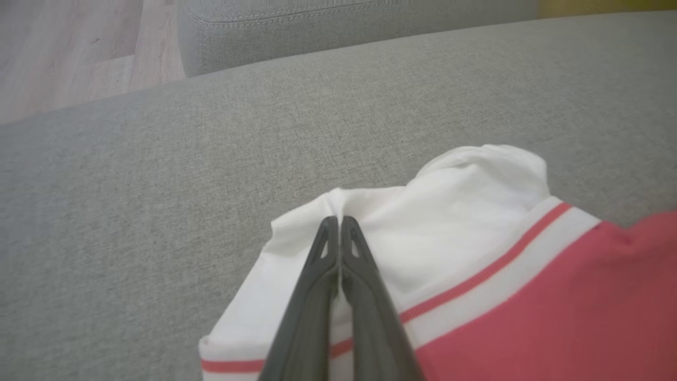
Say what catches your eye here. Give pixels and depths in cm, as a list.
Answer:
- floor [63,52]: 81.7 cm

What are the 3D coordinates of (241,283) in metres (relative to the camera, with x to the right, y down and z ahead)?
(-0.040, 0.034, 0.107)

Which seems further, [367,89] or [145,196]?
[367,89]

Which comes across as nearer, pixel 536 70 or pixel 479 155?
pixel 479 155

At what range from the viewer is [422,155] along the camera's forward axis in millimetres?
138

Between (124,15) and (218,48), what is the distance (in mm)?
1053

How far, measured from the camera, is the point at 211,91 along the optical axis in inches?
7.00

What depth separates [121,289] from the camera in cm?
10.8

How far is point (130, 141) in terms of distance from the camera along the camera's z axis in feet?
0.507

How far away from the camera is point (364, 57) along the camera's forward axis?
0.637 ft

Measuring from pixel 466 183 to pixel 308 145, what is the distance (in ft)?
0.274

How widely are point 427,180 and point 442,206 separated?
13 millimetres

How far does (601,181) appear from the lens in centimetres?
12.8

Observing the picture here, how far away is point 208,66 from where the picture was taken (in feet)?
1.035

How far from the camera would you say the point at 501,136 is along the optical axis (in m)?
0.145

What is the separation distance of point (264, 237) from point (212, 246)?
0.024m

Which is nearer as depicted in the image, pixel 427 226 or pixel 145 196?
pixel 427 226

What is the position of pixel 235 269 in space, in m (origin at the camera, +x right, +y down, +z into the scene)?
(-0.044, 0.029, 0.111)
